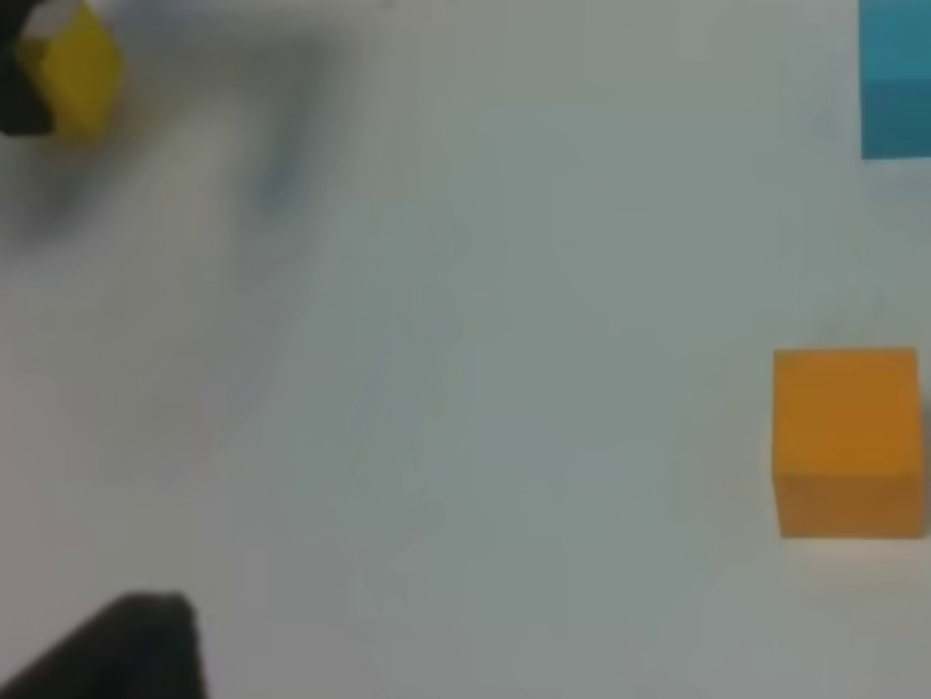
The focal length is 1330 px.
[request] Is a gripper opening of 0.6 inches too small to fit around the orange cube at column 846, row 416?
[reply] yep
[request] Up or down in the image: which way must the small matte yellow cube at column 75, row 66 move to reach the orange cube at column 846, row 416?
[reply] down
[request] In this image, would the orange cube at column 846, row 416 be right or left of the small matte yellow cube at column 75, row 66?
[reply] right
